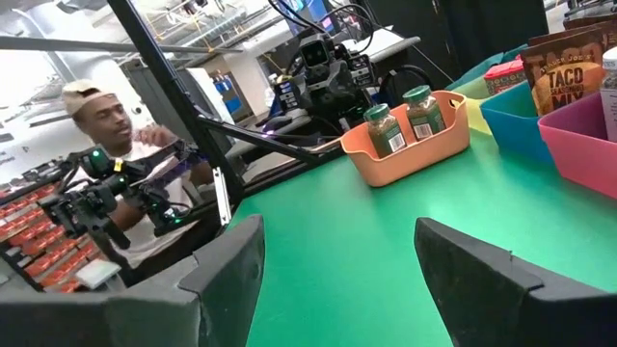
my fingertips and the pink tray @ column 596, row 150: how far apart? Give it in cm.

The pink tray @ column 596, row 150 is 29.4 cm away.

